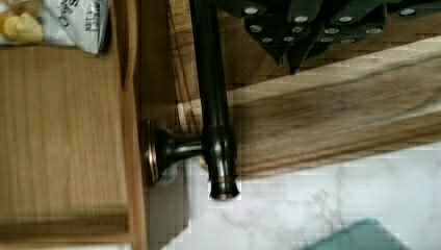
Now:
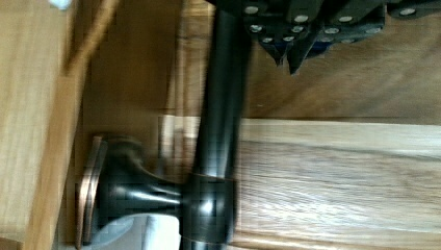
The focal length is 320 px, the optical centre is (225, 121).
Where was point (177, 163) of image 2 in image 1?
[193, 132]
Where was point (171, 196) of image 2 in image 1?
[195, 145]
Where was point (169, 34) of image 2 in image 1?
[164, 50]
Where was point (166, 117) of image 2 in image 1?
[178, 105]
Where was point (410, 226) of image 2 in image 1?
[350, 129]
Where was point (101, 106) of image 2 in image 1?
[143, 105]
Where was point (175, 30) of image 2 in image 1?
[168, 45]
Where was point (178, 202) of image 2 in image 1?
[201, 147]
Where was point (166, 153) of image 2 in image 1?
[185, 128]
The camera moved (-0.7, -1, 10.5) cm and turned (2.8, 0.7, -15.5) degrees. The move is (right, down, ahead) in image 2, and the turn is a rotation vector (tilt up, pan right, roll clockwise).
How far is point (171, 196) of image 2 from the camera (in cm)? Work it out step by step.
Match in image 1: (195, 145)
Lens distortion: small
With the camera's turn undone = (195, 145) rotated by (-2.8, -0.7, 15.5) degrees = (183, 151)
Disparity in y = 151 − 196 = -45 px
Pixels from centre = 151 − 121 = 30 px
Depth = (focal length × move down − pixels from centre × move ahead) / disparity = (320 × (-1) − 30 × 10.5) / (-45) = (-320 − 315) / (-45) = -635 / (-45) = 14.1 cm
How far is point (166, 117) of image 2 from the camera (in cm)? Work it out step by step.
Match in image 1: (178, 105)
Lens distortion: small
With the camera's turn undone = (178, 105) rotated by (-2.8, -0.7, 15.5) degrees = (178, 108)
Disparity in x = 178 − 166 = 12 px
Pixels from centre = 178 − 225 = -47 px
Depth = (focal length × move right − pixels from centre × move ahead) / disparity = (320 × (-0.7) − (-47) × 10.5) / 12 = (-224 − (-493.5)) / 12 = 269.5 / 12 = 22.5 cm
